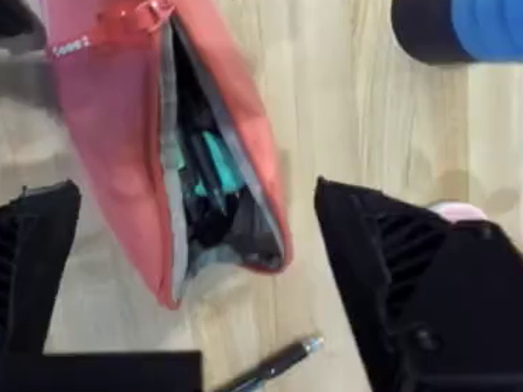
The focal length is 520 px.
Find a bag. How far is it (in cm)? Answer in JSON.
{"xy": [164, 116], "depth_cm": 23.8}
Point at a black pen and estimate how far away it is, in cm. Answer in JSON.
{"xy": [290, 357], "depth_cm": 37.2}
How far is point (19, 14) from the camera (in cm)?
20.5
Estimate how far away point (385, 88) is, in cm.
36.0
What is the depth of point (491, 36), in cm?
28.0
